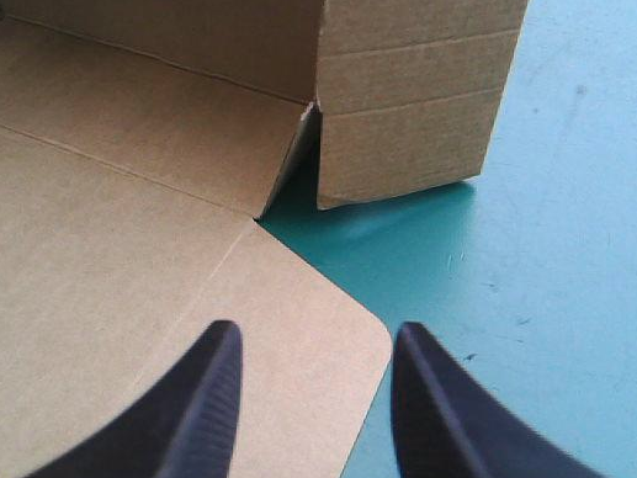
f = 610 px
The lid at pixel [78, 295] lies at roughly 0.302 m from the camera.
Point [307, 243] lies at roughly 0.322 m from the camera.
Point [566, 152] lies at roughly 0.364 m from the camera.
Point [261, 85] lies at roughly 0.395 m from the camera.
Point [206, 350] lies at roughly 0.104 m from the camera.
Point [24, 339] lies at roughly 0.287 m from the camera.
